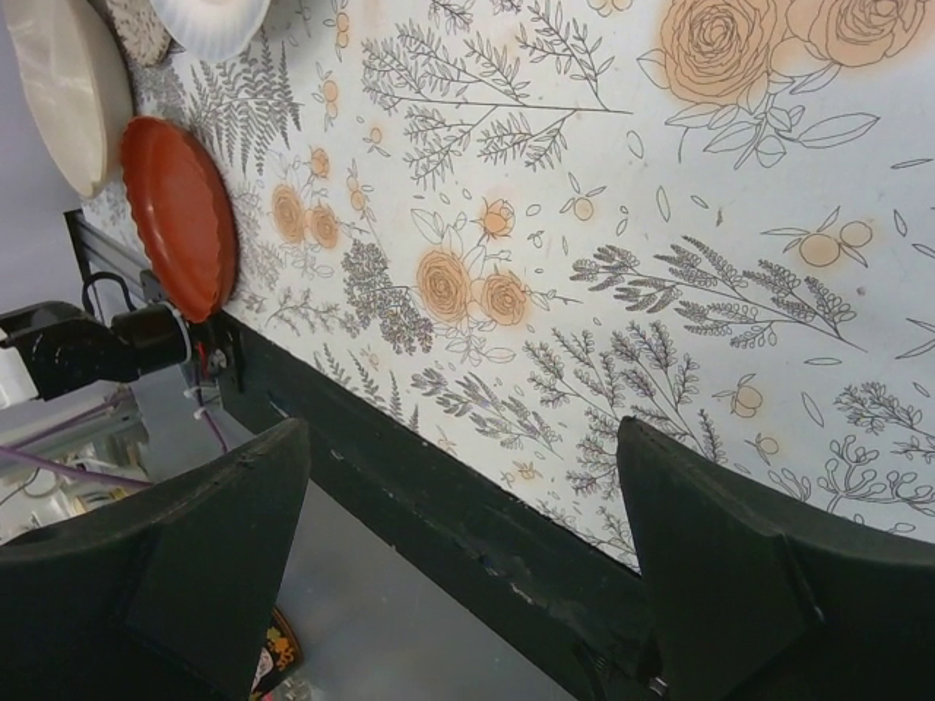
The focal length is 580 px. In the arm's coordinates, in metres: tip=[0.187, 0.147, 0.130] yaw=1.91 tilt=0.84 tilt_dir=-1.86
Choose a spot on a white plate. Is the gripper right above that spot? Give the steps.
White plate: at (215, 29)
Going straight down, the gripper lands at: (665, 315)
Offset right in the image ≈ -0.258 m
Offset up in the image ≈ 0.116 m
Image right, in the arm's axes = (cos(yaw), sin(yaw)) = (cos(1.91), sin(1.91)) = (-0.333, 0.943)
Image up, in the arm's axes = (-sin(yaw), cos(yaw)) = (-0.943, -0.333)
Move = offset right × image right + offset up × image up = -0.258 × (-0.333, 0.943) + 0.116 × (-0.943, -0.333) = (-0.023, -0.282) m
New position = tip + move = (0.187, 0.147) + (-0.023, -0.282) = (0.164, -0.135) m
Distance to move = √((-0.023)² + (-0.282)²) = 0.283 m
Lined up (within 0.02 m)? 0.283 ≥ 0.02, so no
